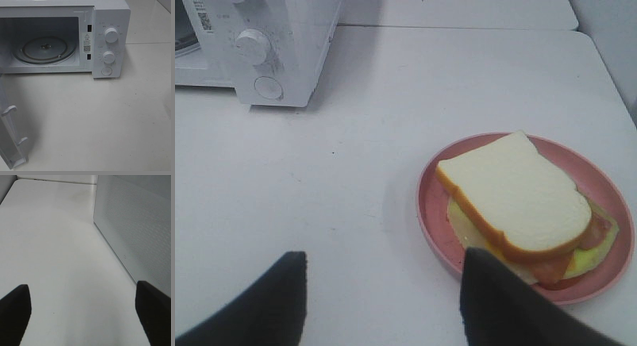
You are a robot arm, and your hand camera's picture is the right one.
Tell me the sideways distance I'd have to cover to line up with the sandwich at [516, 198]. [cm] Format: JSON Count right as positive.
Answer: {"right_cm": 12.7}
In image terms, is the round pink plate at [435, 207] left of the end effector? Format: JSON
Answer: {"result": false}
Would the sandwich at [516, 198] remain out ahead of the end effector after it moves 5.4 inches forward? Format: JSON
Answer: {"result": true}
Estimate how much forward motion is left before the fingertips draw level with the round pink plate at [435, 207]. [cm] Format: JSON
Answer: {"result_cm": 27.5}
